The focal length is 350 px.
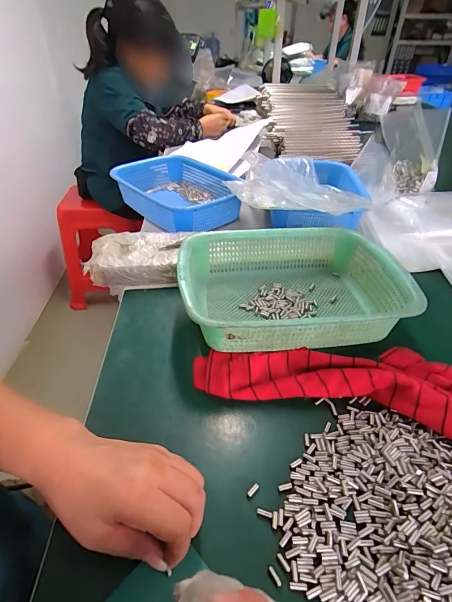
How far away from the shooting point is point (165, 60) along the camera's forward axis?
1009 millimetres

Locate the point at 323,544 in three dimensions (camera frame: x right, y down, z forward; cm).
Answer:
(8.0, 19.9, 28.3)

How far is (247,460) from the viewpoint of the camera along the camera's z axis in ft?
1.118

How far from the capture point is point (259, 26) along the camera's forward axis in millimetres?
1471

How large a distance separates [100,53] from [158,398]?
1111 mm

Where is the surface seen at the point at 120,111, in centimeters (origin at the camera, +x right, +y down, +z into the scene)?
(-32.5, -58.3, 106.3)

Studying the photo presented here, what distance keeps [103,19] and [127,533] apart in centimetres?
129.5

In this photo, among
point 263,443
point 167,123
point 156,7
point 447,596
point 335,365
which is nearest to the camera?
point 447,596

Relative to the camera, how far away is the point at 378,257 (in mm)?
505

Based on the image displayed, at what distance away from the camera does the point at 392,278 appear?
0.472m

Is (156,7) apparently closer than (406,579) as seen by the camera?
No

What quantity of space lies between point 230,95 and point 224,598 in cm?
190.3

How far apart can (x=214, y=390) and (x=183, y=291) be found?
0.122 m

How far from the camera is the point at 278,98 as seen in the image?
124.1 centimetres

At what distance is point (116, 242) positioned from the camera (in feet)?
1.922

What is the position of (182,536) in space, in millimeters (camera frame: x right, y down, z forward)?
(-32, 171, 252)

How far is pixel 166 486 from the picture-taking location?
0.267 m

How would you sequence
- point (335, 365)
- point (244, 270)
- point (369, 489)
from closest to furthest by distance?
point (369, 489), point (335, 365), point (244, 270)

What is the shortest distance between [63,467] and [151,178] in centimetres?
72.8

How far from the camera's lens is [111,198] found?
1334 mm

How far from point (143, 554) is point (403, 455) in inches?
9.64

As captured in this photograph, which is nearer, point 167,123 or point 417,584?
point 417,584
